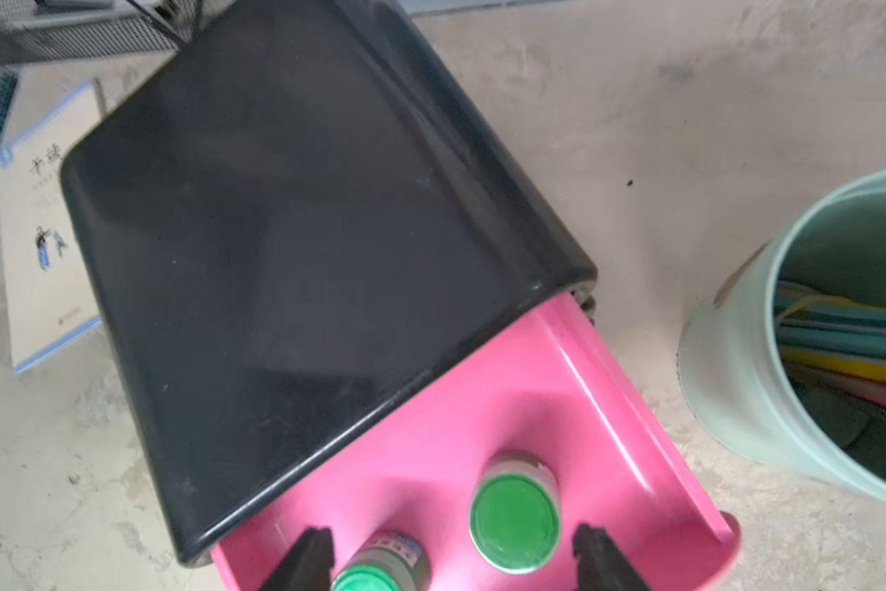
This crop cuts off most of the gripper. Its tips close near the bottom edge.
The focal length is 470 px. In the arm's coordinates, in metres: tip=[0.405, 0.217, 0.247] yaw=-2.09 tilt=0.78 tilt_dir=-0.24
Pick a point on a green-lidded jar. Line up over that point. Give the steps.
Green-lidded jar: pixel (379, 587)
Going straight down, the gripper lands at: (510, 511)
Error right in the image ≈ -0.049 m
Error up in the image ≈ -0.027 m
Image right, in the arm's axes = (cos(yaw), sin(yaw)) = (cos(-2.09), sin(-2.09)) = (-0.496, -0.868)
Image up, in the arm's axes = (-sin(yaw), cos(yaw)) = (0.868, -0.496)
Move = error right × image right + error up × image up = -0.049 × (-0.496, -0.868) + (-0.027) × (0.868, -0.496) = (0.001, 0.056) m
Goal = tip + move = (0.405, 0.217) + (0.001, 0.056) = (0.406, 0.273) m
Length of the move = √(0.001² + 0.056²) = 0.056 m
Lined up before the move (within 0.02 m)? 0.056 ≥ 0.02, so no
